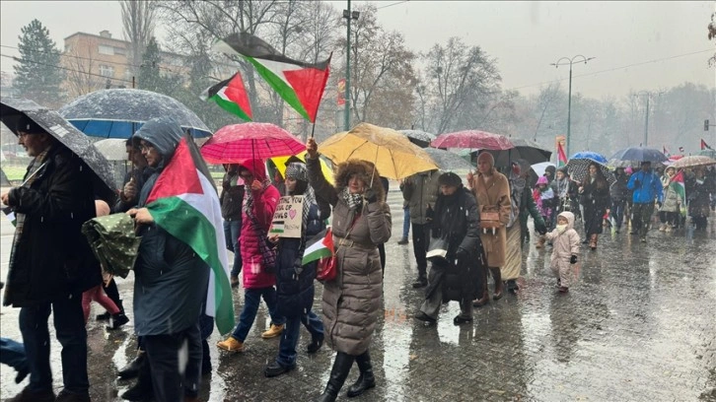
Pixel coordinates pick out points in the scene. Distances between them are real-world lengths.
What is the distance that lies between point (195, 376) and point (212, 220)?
1.18m

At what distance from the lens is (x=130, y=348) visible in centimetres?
486

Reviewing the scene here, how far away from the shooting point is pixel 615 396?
405 cm

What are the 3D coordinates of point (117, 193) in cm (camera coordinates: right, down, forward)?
(-159, -5, 358)

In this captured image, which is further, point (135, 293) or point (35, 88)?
point (35, 88)

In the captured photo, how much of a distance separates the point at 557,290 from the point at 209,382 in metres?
4.99

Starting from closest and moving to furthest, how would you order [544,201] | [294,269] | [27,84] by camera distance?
1. [294,269]
2. [544,201]
3. [27,84]

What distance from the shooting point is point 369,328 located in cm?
380

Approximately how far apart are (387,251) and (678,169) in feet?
27.1

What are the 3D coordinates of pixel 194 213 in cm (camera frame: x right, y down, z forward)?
(-94, 7, 312)

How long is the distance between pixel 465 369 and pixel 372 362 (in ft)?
2.60

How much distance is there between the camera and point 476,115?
1868 inches

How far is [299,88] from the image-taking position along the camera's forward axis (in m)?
3.83

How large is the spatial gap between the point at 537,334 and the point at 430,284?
1.18m

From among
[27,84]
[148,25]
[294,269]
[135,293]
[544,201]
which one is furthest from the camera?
[27,84]

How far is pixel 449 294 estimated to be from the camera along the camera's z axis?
5598 millimetres

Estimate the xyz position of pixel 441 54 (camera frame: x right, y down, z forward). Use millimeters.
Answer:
(6330, -11124, 41156)

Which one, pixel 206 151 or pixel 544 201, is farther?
pixel 544 201

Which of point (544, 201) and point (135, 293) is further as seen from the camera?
point (544, 201)

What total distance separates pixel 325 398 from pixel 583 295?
4689 millimetres

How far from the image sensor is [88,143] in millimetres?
3408

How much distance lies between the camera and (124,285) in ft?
23.7

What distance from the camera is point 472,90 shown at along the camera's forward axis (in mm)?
42156
